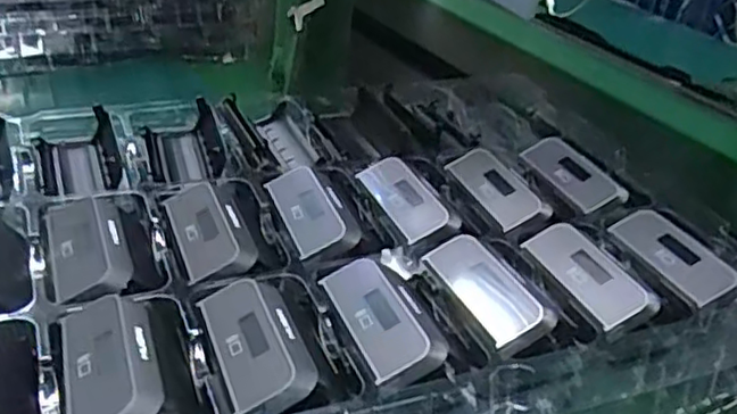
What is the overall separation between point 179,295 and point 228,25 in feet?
1.982

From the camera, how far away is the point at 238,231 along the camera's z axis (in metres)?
0.374

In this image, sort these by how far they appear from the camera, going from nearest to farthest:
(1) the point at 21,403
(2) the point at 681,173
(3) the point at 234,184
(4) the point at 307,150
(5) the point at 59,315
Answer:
(1) the point at 21,403 → (5) the point at 59,315 → (3) the point at 234,184 → (4) the point at 307,150 → (2) the point at 681,173

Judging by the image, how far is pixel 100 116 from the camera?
474mm

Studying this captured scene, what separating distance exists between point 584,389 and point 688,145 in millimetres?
726

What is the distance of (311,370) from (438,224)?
134 mm

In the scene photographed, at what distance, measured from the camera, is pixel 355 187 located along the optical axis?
0.447 m

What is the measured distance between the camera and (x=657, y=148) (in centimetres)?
100.6

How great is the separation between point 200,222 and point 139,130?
13.9cm

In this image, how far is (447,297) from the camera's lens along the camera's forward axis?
0.363 m

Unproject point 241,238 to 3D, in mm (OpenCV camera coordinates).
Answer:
(-64, 16, 373)

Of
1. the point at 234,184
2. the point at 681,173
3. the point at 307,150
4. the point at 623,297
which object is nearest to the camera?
the point at 623,297

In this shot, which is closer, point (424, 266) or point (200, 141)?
point (424, 266)

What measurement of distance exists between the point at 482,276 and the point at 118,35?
24.33 inches

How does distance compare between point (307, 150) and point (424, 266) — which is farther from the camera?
point (307, 150)

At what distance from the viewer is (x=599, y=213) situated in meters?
0.439

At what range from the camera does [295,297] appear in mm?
361

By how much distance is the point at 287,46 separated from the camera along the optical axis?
533 millimetres

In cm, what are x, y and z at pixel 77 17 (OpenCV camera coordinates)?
(-31.1, -20.3, 79.7)

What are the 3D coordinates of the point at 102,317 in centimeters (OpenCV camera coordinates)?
(-11.1, 4.6, 31.0)

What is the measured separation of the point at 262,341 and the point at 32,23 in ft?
2.007

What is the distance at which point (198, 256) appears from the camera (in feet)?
1.188

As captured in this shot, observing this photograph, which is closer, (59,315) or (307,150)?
(59,315)
